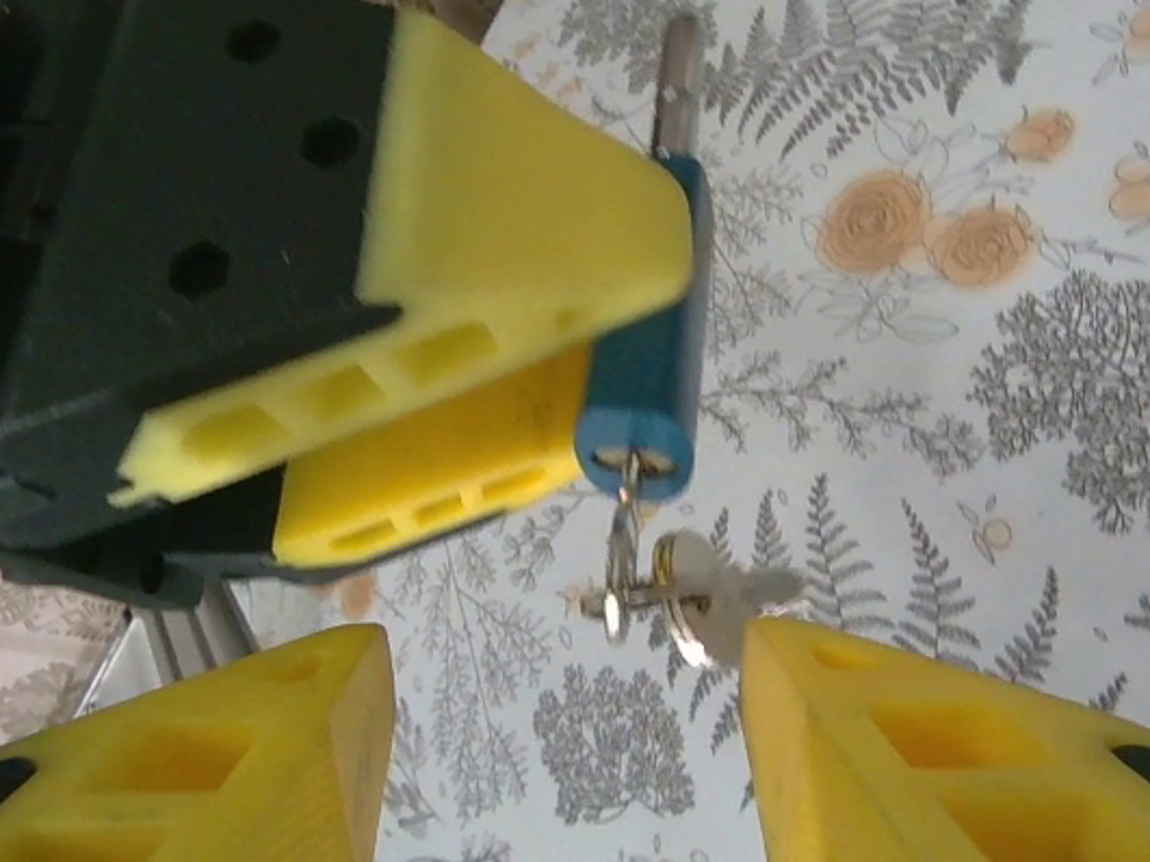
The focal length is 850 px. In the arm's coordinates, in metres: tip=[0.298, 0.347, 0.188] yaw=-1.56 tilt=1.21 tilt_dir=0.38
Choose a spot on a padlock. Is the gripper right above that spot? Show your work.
Padlock: pixel (642, 332)
Where the gripper would land: (1075, 798)
Offset right in the picture ≈ 0.021 m (as if seen from straight overhead; perspective puts the point's pixel left of the landing spot)
Offset up in the picture ≈ 0.030 m
Picture right, in the arm's axes = (cos(yaw), sin(yaw)) = (cos(-1.56), sin(-1.56)) = (0.011, -1.000)
Picture up, in the arm's axes = (-sin(yaw), cos(yaw)) = (1.000, 0.011)
Move = offset right × picture right + offset up × picture up = 0.021 × (0.011, -1.000) + 0.030 × (1.000, 0.011) = (0.030, -0.021) m
Target = tip + move = (0.298, 0.347) + (0.030, -0.021) = (0.328, 0.326) m
Distance to move = √(0.030² + (-0.021)²) = 0.037 m
Lined up (within 0.02 m)? 0.037 ≥ 0.02, so no
